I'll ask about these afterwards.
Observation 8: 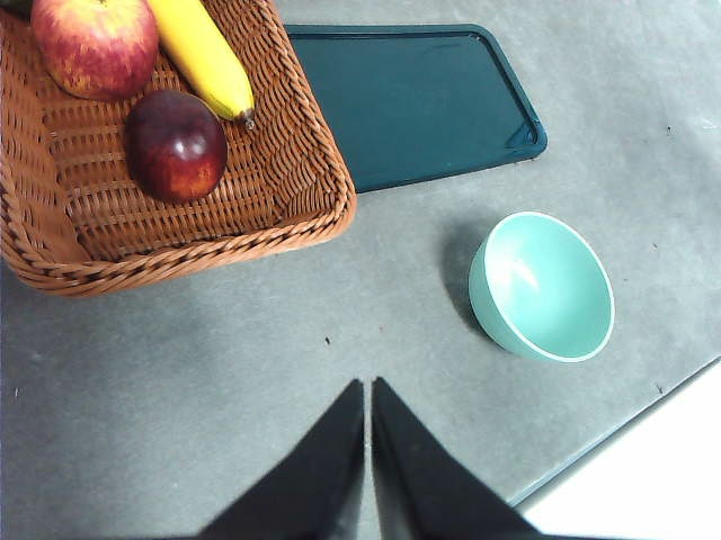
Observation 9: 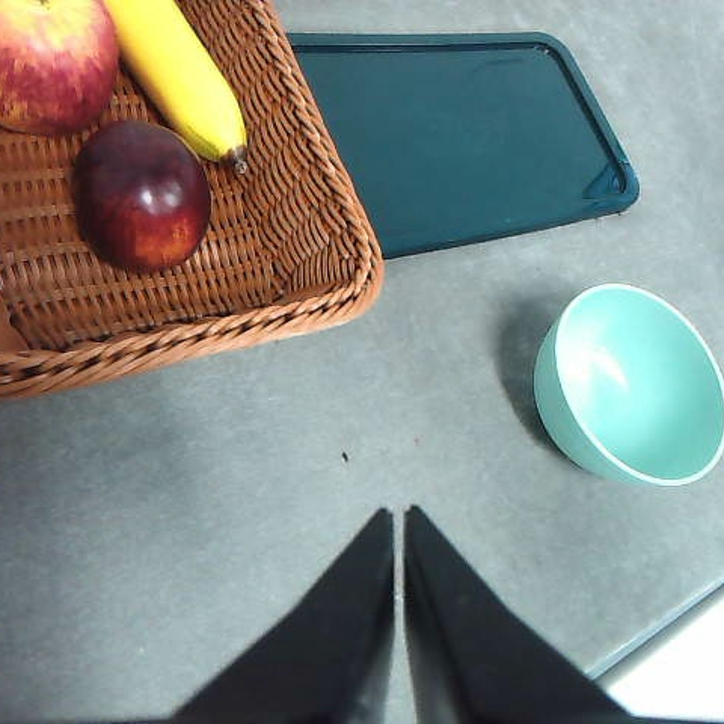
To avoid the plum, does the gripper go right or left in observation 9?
Right.
